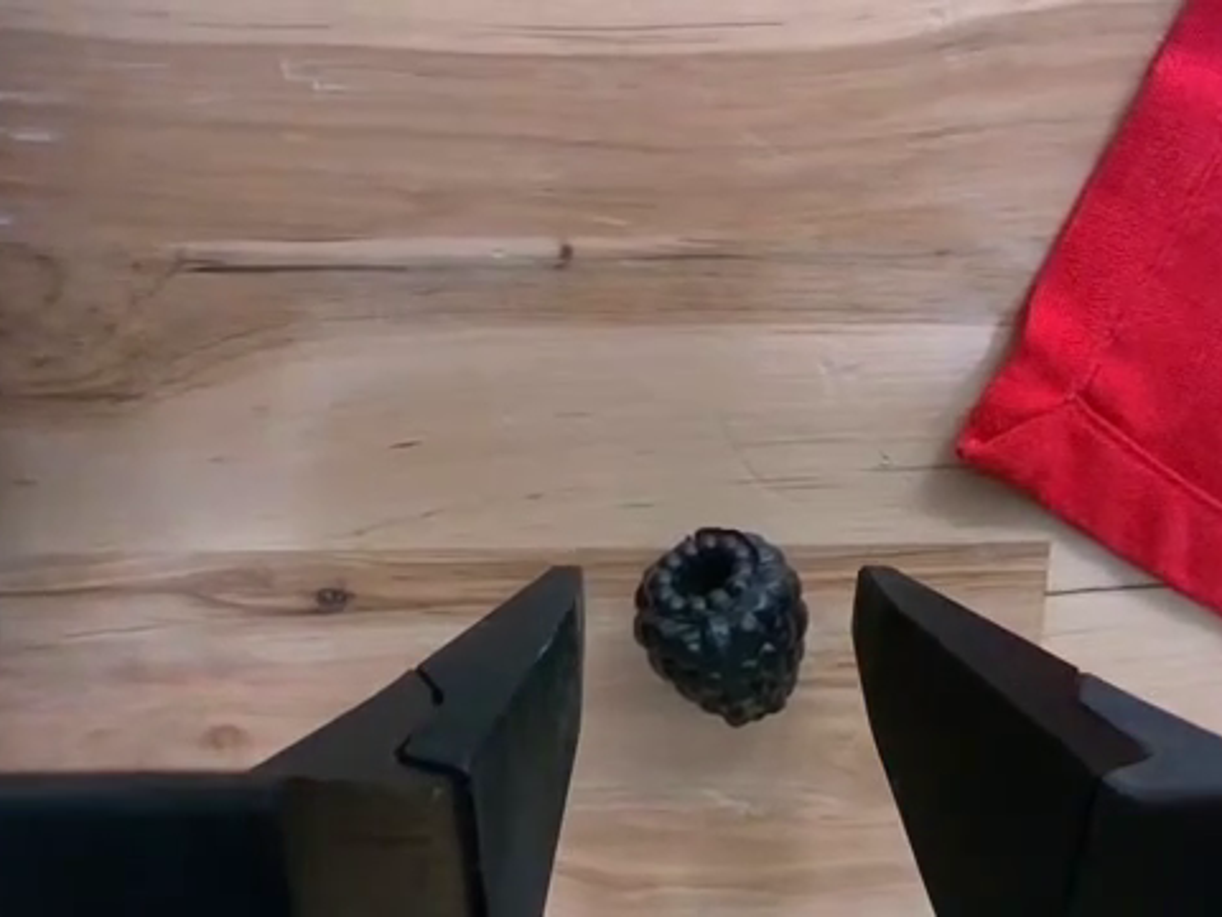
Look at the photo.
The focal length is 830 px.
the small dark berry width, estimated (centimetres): 2.6
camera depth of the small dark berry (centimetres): 10.5
